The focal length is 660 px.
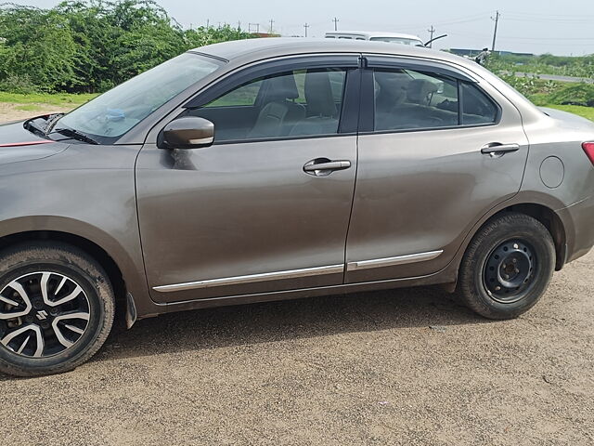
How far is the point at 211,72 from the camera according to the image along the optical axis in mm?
3939

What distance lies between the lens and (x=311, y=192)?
3896 mm

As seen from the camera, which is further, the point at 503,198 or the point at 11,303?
the point at 503,198

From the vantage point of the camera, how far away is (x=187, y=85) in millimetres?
3896

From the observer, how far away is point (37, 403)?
3.39 metres

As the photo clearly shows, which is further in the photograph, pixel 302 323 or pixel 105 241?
pixel 302 323

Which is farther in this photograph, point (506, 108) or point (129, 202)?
point (506, 108)

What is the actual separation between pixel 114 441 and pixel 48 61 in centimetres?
1771

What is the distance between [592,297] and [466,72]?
2.10 meters

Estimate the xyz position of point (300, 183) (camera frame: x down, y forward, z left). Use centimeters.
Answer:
(-23, 386, -2)

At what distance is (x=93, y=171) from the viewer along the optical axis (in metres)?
3.54

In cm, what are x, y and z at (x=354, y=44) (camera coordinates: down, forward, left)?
(-116, 431, -37)

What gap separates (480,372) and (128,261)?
2.15 meters

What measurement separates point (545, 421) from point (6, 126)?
3.72 m

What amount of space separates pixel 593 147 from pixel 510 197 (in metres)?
0.75

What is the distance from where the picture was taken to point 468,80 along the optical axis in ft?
14.5

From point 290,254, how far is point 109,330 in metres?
1.13

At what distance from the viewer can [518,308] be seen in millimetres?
4652

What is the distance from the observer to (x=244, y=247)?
12.6 ft

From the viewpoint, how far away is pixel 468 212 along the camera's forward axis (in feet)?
14.1

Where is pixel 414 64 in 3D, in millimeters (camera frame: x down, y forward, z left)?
(-1030, 4305, -764)
